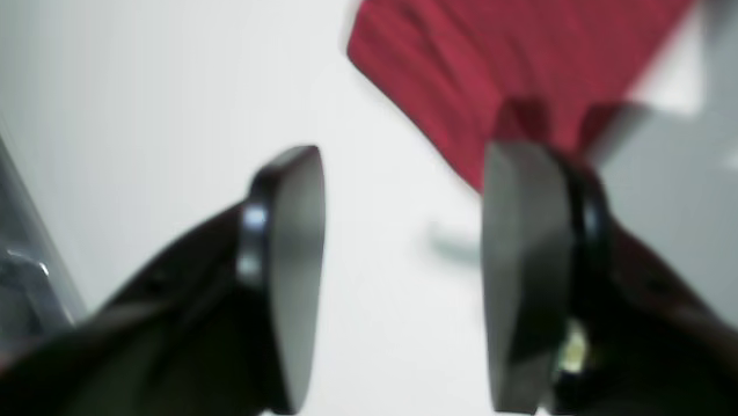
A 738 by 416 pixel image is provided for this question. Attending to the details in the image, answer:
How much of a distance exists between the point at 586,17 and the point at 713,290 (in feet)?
0.270

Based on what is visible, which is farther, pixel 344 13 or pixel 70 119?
pixel 70 119

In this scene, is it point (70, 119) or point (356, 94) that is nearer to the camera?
point (356, 94)

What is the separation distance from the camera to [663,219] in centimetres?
16.8

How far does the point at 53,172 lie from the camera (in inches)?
20.99

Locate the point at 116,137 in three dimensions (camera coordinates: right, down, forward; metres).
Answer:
(-0.161, -0.045, 0.424)

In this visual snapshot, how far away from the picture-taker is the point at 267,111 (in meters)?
0.297

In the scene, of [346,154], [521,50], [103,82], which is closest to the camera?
[521,50]

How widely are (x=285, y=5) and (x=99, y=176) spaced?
0.251m

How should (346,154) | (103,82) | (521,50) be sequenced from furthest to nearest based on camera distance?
(103,82)
(346,154)
(521,50)

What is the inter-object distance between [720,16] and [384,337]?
0.176 metres

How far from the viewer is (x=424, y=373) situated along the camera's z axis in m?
0.255

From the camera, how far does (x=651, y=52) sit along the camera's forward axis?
0.162m

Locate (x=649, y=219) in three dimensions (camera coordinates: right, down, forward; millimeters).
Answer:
(79, 3, 170)

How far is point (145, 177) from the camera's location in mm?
405

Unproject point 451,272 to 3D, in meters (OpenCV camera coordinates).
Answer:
(0.031, 0.024, 0.232)

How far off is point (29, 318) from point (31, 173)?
12.5 centimetres

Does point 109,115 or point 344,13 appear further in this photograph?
point 109,115

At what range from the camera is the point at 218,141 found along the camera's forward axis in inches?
13.16

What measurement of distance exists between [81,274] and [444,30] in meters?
0.436

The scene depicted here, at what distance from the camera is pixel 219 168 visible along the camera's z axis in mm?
338

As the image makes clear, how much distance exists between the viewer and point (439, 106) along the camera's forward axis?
21.9 centimetres

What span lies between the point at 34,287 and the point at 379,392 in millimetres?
391
